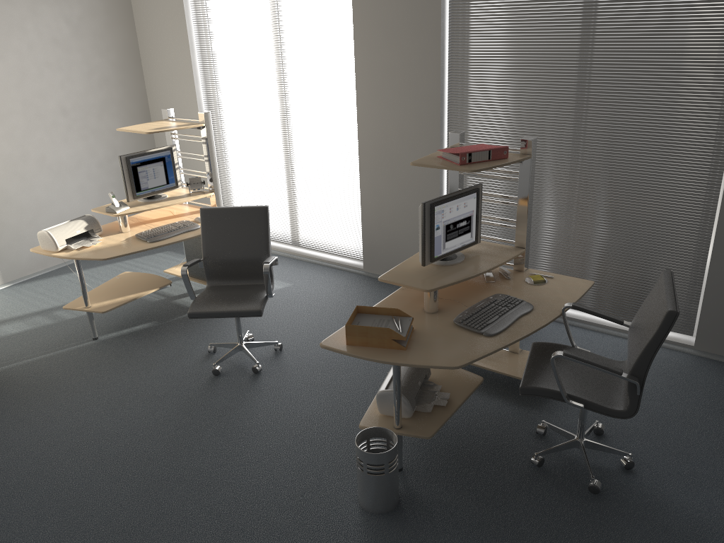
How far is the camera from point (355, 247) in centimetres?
594

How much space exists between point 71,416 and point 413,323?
229 cm

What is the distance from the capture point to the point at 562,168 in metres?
4.53

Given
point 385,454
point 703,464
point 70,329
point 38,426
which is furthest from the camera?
point 70,329

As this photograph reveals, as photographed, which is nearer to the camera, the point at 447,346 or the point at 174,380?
the point at 447,346

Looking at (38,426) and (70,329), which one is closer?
(38,426)

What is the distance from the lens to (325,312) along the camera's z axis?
517 cm

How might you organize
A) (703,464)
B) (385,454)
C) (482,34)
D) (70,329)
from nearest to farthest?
(385,454) < (703,464) < (482,34) < (70,329)

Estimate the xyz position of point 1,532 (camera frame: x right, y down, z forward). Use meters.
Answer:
(-1.77, 1.29, 3.09)

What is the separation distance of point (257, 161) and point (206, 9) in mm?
1494

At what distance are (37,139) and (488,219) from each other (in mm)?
4270

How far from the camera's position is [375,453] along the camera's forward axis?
9.70 ft

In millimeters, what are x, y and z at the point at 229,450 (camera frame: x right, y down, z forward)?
(-759, 1027, 3592)

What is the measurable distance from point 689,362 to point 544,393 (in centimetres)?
176

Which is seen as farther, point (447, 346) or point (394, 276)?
point (394, 276)

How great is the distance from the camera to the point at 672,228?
4.23 metres

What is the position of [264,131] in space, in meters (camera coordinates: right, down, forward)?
(-0.95, -1.36, 6.10)

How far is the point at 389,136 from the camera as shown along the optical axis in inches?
205

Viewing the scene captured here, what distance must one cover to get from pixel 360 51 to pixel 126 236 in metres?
2.38

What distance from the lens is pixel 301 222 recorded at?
622 cm

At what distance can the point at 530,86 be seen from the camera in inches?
175

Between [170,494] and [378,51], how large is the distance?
3.56m

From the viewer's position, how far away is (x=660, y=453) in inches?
135
